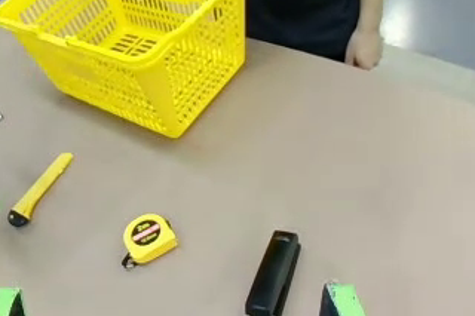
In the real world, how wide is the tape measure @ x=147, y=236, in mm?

60 millimetres

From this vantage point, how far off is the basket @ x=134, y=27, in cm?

99.4 centimetres

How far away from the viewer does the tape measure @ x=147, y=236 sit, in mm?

669 millimetres

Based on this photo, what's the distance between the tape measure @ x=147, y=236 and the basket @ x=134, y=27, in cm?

46.2 centimetres

